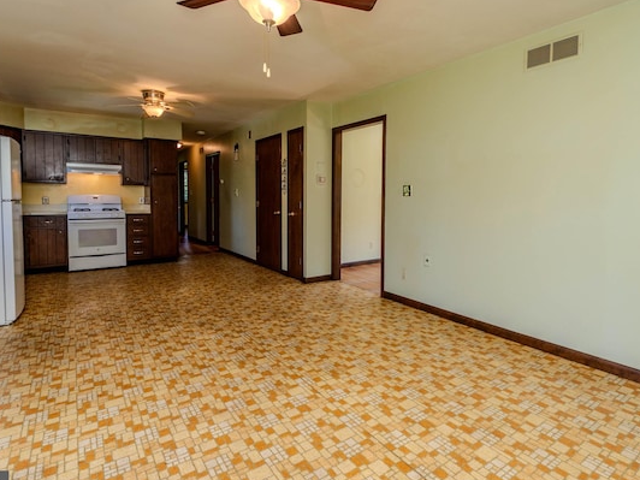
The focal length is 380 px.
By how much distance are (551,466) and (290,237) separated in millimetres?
4561

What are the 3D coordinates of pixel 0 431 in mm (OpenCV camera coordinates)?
(-1692, 1013, 1957)

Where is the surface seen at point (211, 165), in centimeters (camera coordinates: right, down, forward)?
(-260, -177, 897)

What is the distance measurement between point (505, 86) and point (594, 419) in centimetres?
267

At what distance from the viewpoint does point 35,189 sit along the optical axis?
20.3ft

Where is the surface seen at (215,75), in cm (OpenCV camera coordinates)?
(-118, -186, 427)

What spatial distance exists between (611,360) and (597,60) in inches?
86.4

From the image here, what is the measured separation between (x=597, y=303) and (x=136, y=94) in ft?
18.3

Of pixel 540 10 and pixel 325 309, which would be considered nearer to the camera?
pixel 540 10

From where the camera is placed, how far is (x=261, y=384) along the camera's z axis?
2538 mm

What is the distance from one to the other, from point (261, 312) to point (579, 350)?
114 inches

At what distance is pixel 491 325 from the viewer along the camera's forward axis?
361 centimetres

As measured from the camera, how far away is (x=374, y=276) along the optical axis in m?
6.19

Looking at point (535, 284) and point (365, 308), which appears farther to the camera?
point (365, 308)

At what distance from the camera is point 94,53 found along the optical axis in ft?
11.8

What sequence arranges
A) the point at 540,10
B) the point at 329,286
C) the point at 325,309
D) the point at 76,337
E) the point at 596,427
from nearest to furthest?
1. the point at 596,427
2. the point at 540,10
3. the point at 76,337
4. the point at 325,309
5. the point at 329,286

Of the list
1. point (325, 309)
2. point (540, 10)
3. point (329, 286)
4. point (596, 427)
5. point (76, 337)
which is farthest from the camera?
point (329, 286)

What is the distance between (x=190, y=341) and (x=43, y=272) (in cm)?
435

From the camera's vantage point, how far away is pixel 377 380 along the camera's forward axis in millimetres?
2612

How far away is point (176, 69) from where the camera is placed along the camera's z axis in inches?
159

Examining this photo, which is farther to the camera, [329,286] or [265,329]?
[329,286]

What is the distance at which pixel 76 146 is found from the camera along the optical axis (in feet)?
20.6

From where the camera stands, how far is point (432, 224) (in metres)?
4.16
